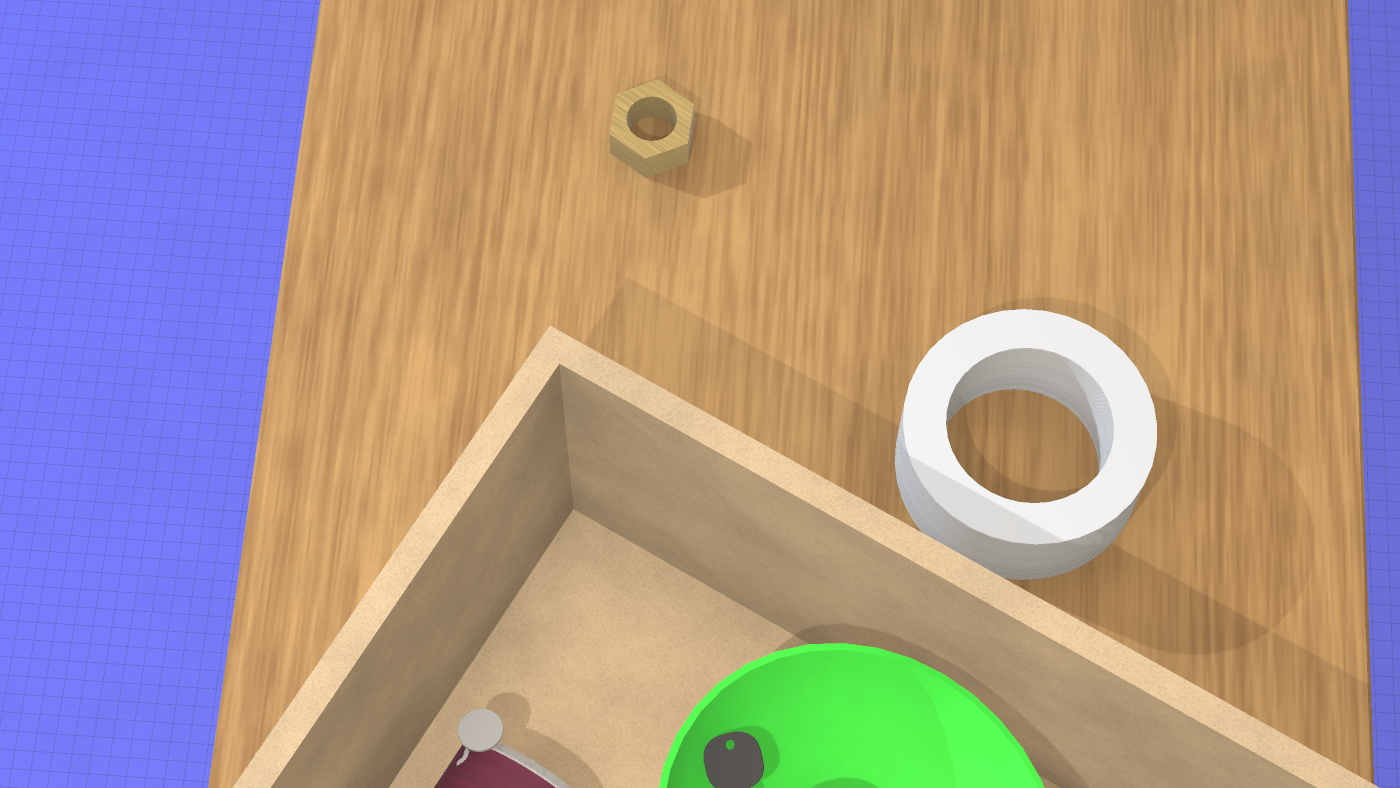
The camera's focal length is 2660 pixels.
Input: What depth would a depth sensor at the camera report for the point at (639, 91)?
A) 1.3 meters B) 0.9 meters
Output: A)
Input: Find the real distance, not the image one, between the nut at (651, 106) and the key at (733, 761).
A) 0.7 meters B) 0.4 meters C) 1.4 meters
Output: B)
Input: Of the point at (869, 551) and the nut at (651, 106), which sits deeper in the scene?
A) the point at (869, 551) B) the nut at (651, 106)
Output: B)
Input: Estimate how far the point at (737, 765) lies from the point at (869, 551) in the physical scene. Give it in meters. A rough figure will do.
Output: 0.1 meters.
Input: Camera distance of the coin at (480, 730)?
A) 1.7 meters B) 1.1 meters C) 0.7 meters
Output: B)
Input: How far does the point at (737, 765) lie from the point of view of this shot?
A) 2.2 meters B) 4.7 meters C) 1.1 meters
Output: C)
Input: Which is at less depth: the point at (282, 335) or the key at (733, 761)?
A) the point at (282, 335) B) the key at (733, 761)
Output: B)
